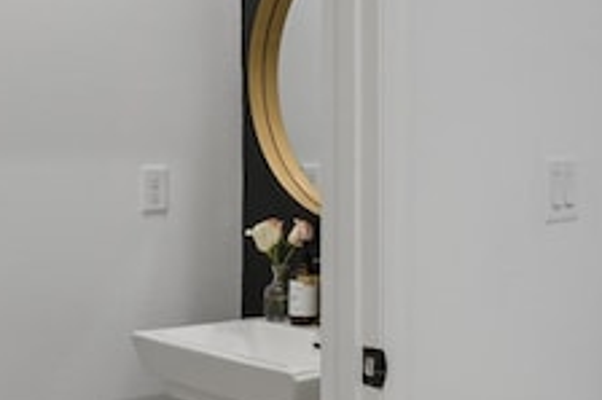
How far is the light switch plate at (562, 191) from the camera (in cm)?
161.6
